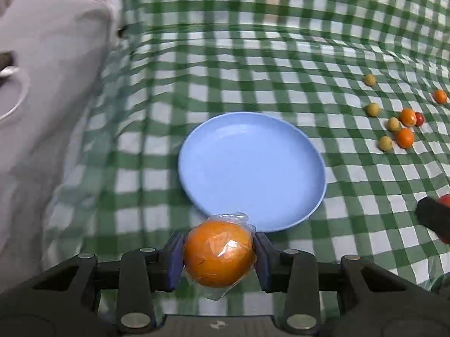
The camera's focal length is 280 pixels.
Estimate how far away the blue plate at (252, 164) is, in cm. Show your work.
Actual size ~ 19.8 cm
Opposite edges: (181, 148), (324, 192)
Size in pixels = sqrt((324 - 181)**2 + (192 - 148)**2) = 150 px
Distance = focal length * actual size / size in pixels = 280 * 19.8 / 150 = 37.0 cm
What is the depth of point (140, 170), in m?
0.368
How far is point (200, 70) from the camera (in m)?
0.502
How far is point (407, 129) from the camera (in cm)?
43.6
